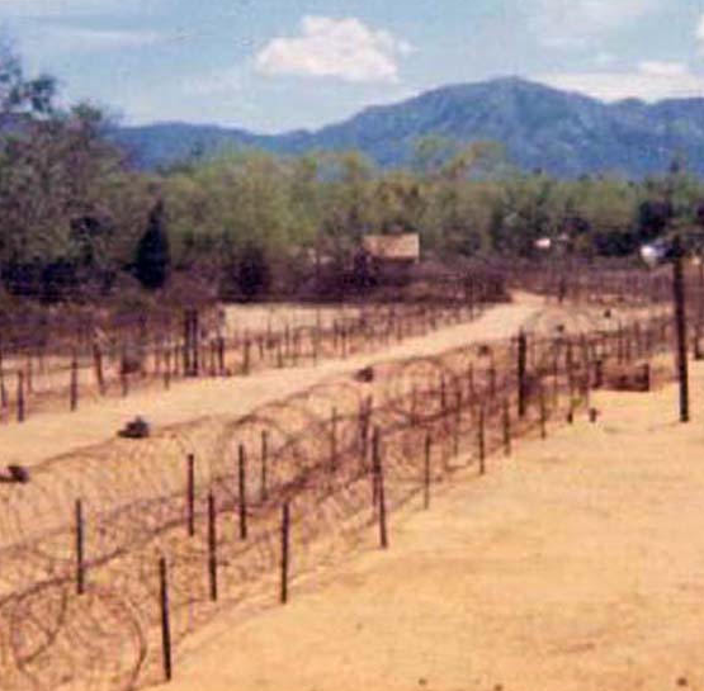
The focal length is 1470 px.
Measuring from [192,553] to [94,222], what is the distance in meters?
54.2

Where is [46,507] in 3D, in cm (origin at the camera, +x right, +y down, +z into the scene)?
(-493, 262, 2377)

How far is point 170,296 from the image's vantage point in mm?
75532

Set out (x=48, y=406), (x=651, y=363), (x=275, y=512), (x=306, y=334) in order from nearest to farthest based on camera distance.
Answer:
(x=275, y=512), (x=48, y=406), (x=651, y=363), (x=306, y=334)

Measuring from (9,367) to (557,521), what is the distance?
29.5m

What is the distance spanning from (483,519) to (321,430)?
257 inches

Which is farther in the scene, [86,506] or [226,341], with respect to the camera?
[226,341]

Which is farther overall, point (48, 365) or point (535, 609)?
point (48, 365)

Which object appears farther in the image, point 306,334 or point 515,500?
point 306,334

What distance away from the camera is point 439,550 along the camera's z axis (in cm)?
2083

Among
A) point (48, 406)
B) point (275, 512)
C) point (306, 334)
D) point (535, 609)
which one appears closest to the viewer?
point (535, 609)

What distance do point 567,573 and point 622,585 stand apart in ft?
2.88

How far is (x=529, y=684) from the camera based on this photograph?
1511cm

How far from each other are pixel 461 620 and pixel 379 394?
20595 millimetres

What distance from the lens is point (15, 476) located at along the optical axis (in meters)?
24.8

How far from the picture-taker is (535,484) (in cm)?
2593

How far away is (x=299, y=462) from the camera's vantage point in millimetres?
25439

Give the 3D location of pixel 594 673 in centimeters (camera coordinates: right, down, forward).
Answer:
(252, 341, 1542)

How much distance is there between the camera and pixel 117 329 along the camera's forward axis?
192 ft

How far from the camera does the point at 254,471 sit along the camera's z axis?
26.6 m

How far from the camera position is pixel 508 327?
213 ft

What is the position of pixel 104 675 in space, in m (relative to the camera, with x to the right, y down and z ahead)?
(-2.55, 3.40, 15.22)

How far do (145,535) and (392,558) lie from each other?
355cm
